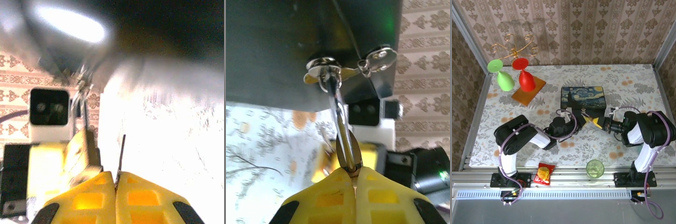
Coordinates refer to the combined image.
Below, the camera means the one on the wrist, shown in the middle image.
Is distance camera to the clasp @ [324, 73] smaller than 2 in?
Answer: no
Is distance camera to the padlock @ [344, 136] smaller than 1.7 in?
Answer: no
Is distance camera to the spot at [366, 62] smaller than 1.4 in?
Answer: no
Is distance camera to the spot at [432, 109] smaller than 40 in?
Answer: yes
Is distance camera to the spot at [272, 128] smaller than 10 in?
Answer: yes
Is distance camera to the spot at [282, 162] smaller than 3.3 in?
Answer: no
